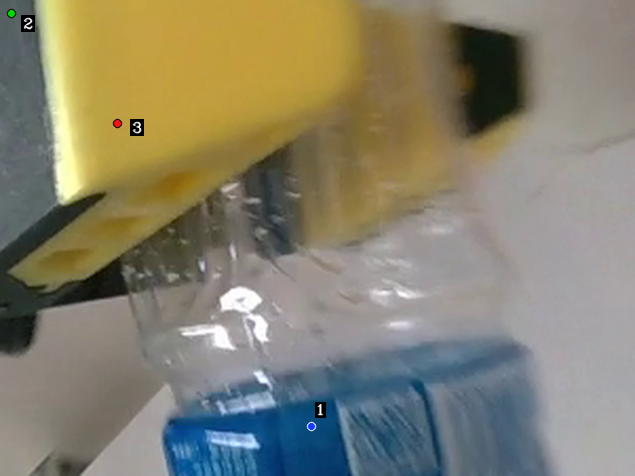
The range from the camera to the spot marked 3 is 3.8 inches.
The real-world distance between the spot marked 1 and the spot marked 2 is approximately 2.5 inches.
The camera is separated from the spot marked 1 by 4.3 inches.
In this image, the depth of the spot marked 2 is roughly 4.0 inches.
